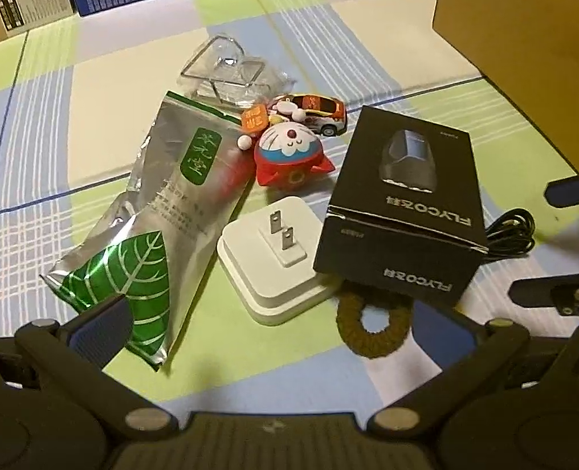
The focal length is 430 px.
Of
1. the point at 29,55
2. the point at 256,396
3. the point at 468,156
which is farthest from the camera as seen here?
the point at 29,55

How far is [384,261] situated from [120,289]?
14.0 centimetres

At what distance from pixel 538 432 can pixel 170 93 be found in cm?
31.6

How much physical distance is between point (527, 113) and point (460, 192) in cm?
20.1

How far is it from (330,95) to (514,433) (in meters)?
0.333

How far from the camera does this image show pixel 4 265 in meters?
0.257

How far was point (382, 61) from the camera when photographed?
0.380 m

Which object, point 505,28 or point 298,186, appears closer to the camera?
point 298,186

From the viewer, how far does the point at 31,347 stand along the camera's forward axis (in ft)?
0.260

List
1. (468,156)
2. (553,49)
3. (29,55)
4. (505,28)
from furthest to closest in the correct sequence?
(29,55), (505,28), (553,49), (468,156)

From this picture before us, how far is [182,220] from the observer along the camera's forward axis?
0.240m

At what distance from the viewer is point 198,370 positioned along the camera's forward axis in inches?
9.04

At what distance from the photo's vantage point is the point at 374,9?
433mm

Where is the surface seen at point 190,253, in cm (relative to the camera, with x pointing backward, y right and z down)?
(-24.2, -5.8, 1.1)

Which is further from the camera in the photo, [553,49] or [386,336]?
[553,49]

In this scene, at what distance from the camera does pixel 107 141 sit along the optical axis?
1.044 feet

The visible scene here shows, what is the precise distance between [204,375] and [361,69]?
29.8cm

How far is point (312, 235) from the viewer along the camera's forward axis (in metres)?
0.246

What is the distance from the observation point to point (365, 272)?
0.212 meters

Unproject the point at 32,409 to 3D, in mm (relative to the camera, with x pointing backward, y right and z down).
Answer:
(-57, -42, 30)

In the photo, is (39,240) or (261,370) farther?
(39,240)

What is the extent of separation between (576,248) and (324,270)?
0.690ft

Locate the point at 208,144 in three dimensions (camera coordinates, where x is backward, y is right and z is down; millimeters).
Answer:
(-280, -55, -61)
